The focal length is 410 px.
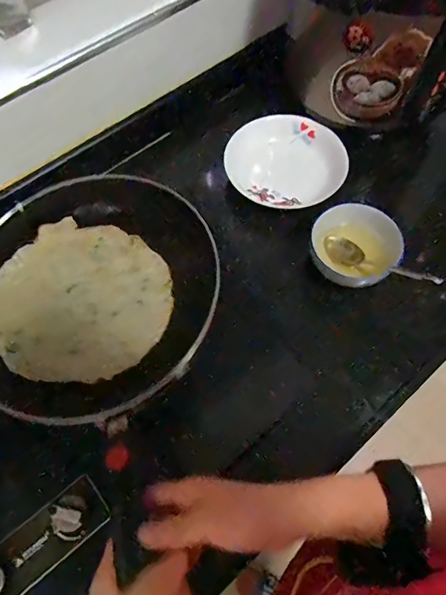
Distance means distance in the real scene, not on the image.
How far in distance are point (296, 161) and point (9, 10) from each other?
46.6 centimetres

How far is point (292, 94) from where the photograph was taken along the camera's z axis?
2.259 ft

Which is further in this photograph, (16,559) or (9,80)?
(9,80)

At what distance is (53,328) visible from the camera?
0.476 m

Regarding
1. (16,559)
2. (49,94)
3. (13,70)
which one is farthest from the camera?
(49,94)

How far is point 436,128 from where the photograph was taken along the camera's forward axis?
2.067 feet

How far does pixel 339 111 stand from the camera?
659 millimetres

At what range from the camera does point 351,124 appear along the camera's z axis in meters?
0.668

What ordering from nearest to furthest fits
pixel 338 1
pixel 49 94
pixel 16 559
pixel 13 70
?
1. pixel 16 559
2. pixel 338 1
3. pixel 13 70
4. pixel 49 94

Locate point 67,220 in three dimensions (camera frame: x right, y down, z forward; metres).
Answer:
(-0.199, -0.098, 0.525)

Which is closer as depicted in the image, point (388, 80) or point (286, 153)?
point (388, 80)

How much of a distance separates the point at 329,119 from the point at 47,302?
20.91 inches

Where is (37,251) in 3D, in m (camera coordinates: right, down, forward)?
(-0.228, -0.056, 0.503)

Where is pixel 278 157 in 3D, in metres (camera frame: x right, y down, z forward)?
(0.093, -0.235, 0.691)

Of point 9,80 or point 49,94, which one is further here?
point 49,94

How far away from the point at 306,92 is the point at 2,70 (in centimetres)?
46.5

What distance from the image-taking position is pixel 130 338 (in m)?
0.465

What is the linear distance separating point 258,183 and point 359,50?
231 millimetres

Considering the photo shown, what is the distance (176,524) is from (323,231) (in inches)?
17.82

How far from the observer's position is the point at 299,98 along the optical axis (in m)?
0.688

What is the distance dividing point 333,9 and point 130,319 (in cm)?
49.2

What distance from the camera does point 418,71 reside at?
1.895 feet

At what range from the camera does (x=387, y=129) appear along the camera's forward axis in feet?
2.115
